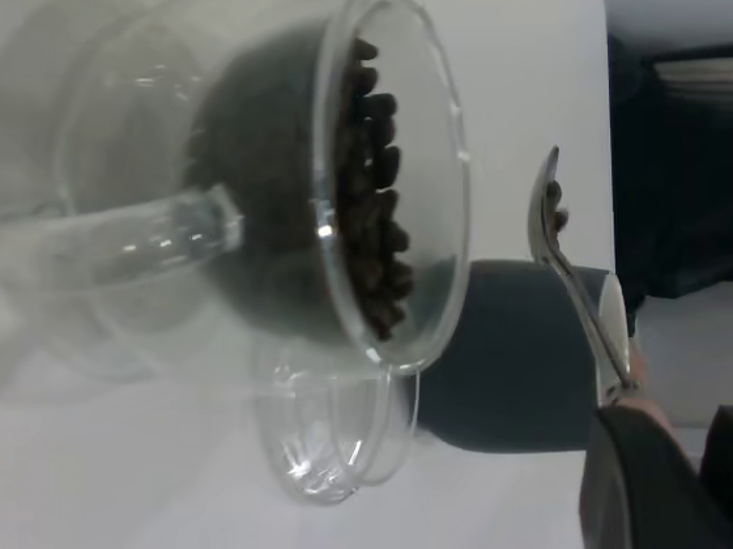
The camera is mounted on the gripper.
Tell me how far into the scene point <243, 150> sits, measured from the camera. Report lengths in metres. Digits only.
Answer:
0.163
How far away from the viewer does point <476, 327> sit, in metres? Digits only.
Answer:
0.356
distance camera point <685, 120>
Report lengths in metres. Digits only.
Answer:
1.252
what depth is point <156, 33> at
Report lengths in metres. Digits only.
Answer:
0.232
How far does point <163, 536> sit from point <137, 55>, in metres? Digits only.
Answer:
0.137
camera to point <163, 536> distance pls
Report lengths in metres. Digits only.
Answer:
0.231
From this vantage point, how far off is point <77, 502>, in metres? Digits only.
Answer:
0.203
